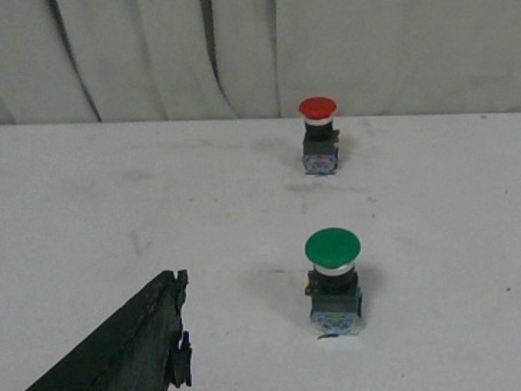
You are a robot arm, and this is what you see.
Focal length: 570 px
For the green button at (334,247) and the red-capped button at (314,109) to be equally far from the camera by moving only the red-capped button at (314,109), should the red-capped button at (314,109) go away from the camera or toward the camera? Toward the camera
After mirroring the image left-to-right, which would appear higher, the green button at (334,247) or the red-capped button at (314,109)? The red-capped button
